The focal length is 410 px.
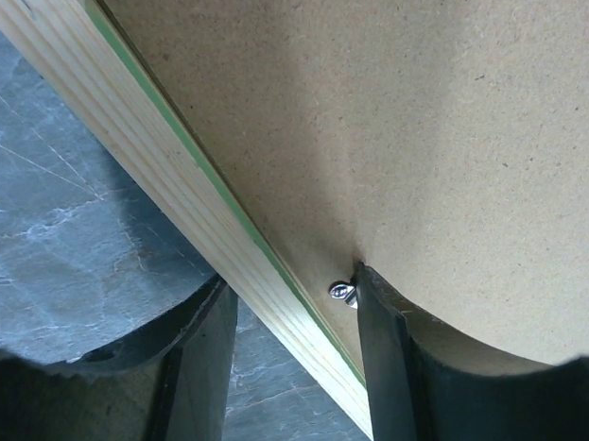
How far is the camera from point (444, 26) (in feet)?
0.34

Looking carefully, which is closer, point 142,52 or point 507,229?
point 142,52

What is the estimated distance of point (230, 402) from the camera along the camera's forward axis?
20.6 cm

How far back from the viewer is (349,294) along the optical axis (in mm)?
159

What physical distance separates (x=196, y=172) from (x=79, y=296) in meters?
0.07

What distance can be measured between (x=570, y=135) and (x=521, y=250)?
51mm

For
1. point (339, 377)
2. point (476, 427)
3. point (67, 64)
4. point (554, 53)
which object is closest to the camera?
point (476, 427)

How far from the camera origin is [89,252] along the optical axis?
0.13m

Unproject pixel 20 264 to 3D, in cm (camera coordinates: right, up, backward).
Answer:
(-8.6, -1.4, -13.0)

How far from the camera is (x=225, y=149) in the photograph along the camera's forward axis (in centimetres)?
11.5

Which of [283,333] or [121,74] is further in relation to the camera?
[283,333]

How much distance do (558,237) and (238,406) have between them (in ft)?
0.56

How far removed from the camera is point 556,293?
18.8cm

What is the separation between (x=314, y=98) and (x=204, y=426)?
3.43 inches

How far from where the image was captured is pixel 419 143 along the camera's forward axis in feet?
0.41

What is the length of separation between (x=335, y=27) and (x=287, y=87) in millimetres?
19

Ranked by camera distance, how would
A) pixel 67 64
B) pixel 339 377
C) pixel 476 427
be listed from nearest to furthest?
pixel 476 427, pixel 67 64, pixel 339 377

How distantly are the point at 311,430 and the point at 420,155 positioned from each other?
7.54 inches

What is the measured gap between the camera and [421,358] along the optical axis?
0.07 m

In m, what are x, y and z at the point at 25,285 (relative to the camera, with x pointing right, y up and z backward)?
(-0.088, -0.021, -0.135)

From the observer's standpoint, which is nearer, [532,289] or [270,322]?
[270,322]

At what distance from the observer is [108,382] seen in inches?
1.96

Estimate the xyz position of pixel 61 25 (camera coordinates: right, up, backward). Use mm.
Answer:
(-46, 39, -83)
